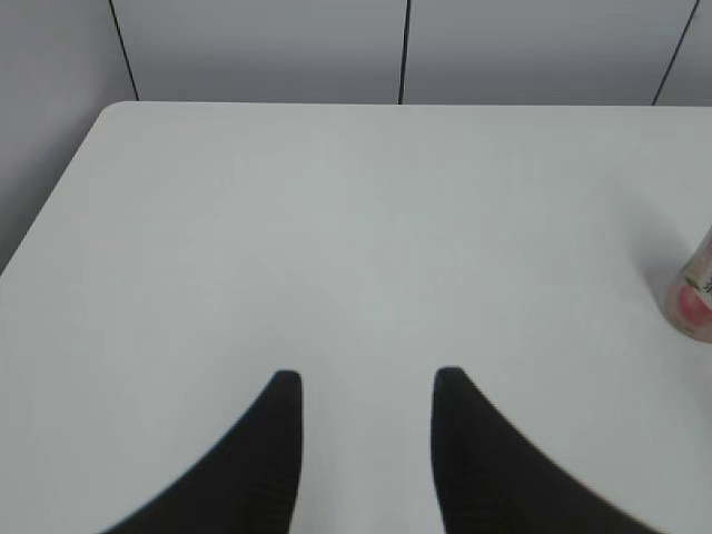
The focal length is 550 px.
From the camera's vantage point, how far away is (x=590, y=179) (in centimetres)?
60.7

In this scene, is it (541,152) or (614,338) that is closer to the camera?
(614,338)

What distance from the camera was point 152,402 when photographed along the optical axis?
39.0 cm

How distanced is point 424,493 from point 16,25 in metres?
0.56

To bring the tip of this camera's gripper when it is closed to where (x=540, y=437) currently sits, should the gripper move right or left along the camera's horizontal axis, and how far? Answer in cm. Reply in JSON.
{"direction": "right", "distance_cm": 12.4}

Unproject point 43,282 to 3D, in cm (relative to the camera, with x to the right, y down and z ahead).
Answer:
(-26.6, 2.8, 47.1)

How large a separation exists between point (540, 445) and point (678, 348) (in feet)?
0.51

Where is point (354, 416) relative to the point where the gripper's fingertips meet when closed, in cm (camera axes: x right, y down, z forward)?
(-0.4, 8.3, 26.7)

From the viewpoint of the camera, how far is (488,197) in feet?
1.90

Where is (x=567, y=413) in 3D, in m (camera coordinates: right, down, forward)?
(0.152, 0.118, 0.395)

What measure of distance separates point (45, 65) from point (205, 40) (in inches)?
8.19

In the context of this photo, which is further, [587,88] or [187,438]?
[587,88]

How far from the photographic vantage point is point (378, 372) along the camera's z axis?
0.41m

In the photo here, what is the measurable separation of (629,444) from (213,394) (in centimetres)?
29.2

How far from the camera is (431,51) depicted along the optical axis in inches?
29.40

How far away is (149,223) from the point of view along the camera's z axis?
532mm

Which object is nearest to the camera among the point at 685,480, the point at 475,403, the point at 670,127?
the point at 475,403

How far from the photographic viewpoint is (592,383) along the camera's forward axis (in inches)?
16.31

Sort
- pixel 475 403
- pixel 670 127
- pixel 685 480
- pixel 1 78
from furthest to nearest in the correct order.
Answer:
1. pixel 670 127
2. pixel 1 78
3. pixel 685 480
4. pixel 475 403

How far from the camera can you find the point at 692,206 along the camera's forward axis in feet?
1.90

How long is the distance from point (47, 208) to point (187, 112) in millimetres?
216

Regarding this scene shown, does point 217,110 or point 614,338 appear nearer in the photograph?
point 614,338

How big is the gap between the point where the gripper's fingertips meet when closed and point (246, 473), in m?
0.04

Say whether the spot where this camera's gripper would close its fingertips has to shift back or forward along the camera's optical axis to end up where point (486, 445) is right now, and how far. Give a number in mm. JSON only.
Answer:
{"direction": "back", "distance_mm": 34}

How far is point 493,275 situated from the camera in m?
0.49

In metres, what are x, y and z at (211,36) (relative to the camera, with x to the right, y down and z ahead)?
(-0.189, -0.279, 0.722)

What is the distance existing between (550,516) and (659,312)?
46.3 centimetres
